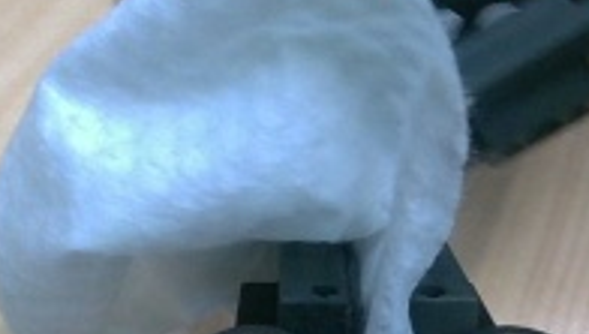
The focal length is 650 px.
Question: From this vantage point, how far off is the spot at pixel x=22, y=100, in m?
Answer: 0.194

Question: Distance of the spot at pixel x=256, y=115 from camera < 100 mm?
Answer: Yes.

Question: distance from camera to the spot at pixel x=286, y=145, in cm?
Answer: 7.8

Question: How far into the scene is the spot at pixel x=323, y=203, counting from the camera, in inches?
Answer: 3.2

